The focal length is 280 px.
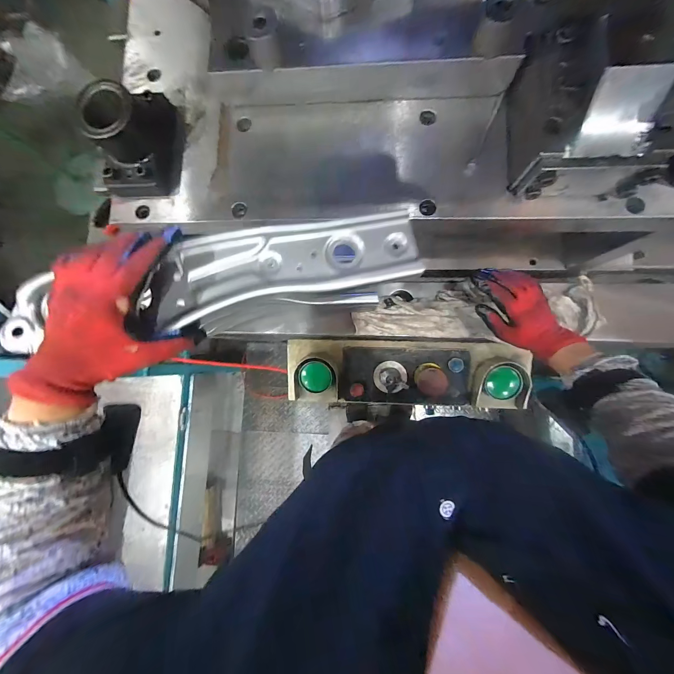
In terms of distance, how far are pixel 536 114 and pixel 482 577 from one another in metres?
0.425

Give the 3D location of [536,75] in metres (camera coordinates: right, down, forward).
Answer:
(0.210, -0.274, 0.298)

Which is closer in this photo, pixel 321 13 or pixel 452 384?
pixel 321 13

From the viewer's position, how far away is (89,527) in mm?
259

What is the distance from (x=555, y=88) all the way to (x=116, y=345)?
1.605 feet

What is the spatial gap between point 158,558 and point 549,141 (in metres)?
1.400

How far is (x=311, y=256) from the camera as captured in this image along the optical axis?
1.049ft

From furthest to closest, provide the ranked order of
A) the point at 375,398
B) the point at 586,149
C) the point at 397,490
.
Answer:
1. the point at 375,398
2. the point at 586,149
3. the point at 397,490

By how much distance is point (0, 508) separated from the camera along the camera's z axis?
22.3cm

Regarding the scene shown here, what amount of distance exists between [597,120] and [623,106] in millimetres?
20

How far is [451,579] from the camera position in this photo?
163mm

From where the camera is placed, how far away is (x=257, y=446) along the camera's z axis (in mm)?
1485

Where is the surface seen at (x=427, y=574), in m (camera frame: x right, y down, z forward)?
(0.053, 0.139, 0.166)

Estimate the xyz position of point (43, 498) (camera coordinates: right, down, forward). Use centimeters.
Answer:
(-24.2, 13.3, 23.4)

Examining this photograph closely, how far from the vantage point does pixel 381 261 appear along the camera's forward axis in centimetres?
32.7

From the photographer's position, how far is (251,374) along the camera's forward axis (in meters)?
1.498

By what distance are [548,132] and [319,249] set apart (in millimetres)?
271

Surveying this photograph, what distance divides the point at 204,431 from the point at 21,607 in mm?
940

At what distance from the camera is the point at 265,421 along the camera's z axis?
1494 millimetres

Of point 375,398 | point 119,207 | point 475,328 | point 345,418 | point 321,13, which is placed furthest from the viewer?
point 345,418

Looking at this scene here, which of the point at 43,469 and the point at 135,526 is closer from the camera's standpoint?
the point at 43,469

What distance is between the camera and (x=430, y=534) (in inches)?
7.14

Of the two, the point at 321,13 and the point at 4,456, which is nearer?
the point at 4,456
